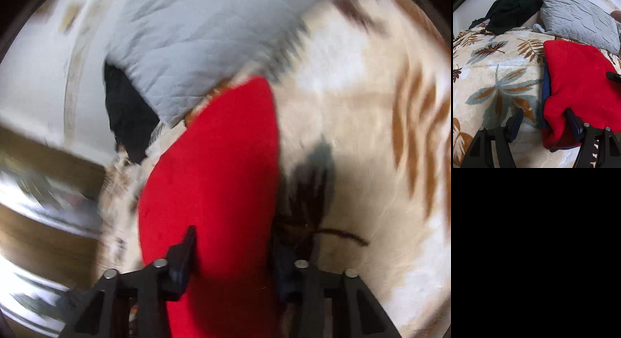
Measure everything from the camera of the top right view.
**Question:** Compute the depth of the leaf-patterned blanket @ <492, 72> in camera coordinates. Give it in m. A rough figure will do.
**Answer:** about 0.16 m

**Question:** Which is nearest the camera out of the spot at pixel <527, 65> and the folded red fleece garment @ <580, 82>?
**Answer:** the folded red fleece garment @ <580, 82>

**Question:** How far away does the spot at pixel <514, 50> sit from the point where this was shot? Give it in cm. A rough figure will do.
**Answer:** about 22 cm

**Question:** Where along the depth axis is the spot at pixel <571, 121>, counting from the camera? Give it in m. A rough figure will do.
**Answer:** about 0.08 m

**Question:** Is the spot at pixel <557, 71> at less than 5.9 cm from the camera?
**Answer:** no

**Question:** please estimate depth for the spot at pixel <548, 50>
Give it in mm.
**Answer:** about 154 mm

